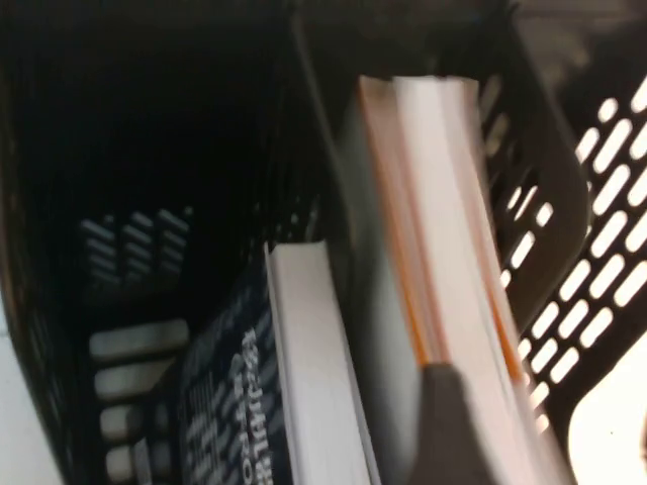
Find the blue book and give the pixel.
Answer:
[243, 403]

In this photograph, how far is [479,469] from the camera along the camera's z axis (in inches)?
3.02
